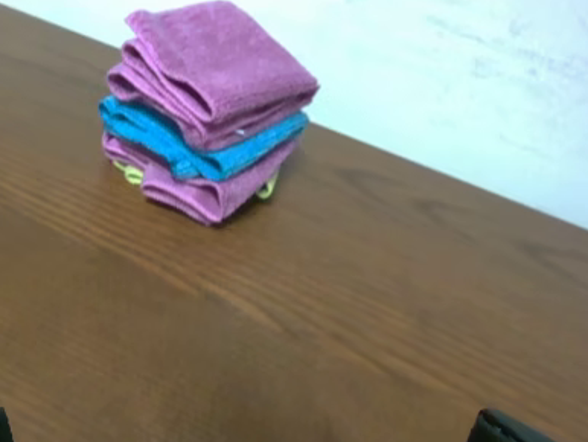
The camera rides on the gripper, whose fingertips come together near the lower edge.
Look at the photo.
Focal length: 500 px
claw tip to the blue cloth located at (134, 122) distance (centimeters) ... 30.9
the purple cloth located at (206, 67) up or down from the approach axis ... up
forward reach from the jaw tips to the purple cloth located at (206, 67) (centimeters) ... 30.5
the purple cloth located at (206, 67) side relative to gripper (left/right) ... left
